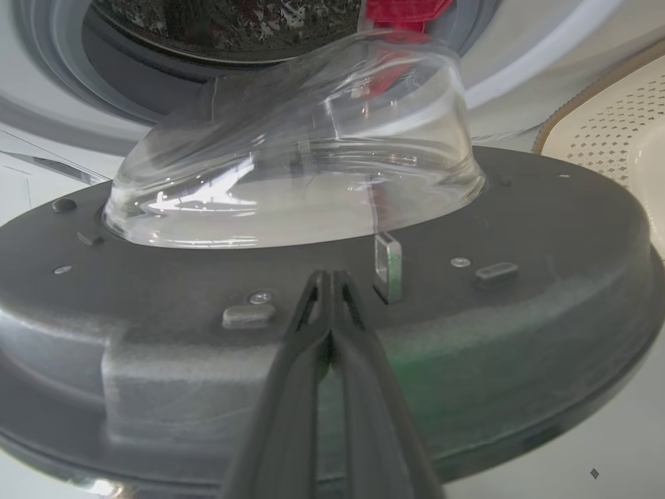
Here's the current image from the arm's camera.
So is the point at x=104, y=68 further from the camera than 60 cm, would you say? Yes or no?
no
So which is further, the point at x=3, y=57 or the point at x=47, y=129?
the point at x=47, y=129
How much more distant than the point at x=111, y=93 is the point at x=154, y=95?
5.0 cm
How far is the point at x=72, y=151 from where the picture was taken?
32.9 cm
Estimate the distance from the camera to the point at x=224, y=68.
38.3 cm
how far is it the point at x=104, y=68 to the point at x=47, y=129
8.8 cm
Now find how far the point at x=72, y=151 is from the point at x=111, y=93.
10.4 cm
